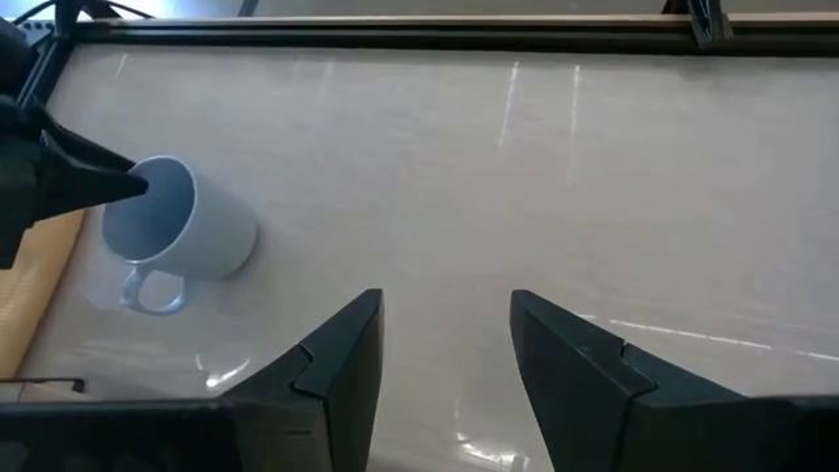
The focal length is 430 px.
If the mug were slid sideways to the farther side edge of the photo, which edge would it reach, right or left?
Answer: right
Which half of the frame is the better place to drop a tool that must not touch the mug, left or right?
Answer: right
